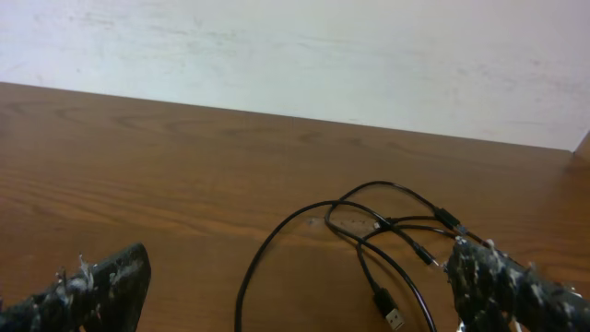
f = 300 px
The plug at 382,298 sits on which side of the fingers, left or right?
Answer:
From what I can see, right.
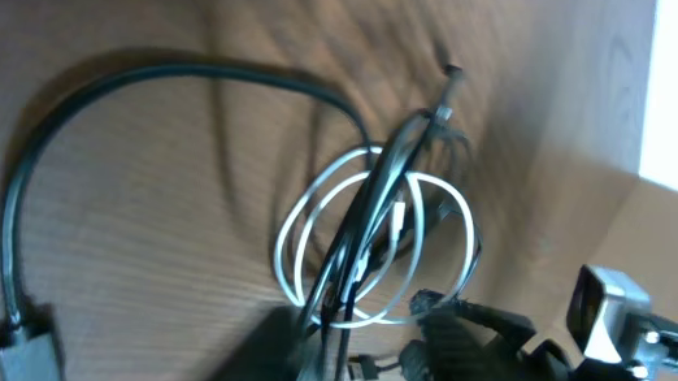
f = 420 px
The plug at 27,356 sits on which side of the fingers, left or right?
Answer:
From what I can see, left.
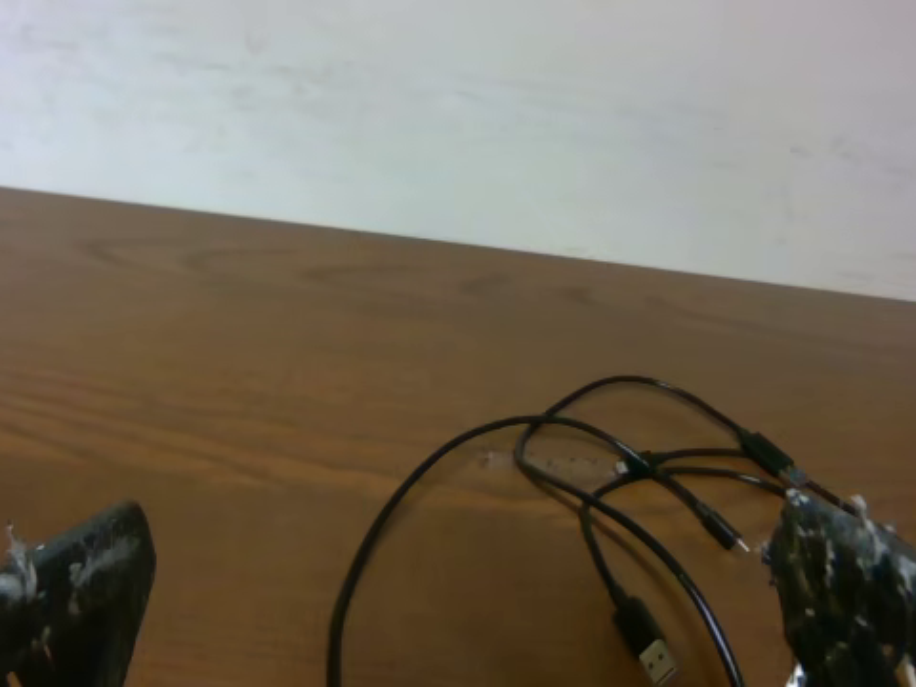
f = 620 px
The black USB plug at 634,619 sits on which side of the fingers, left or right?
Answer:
From what I can see, right.
